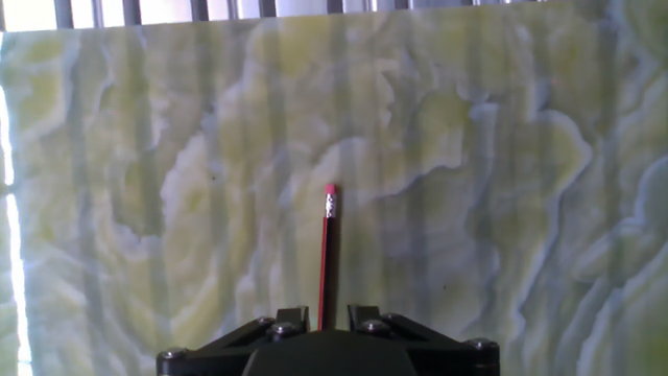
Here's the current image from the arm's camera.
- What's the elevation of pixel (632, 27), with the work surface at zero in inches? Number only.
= 0.0
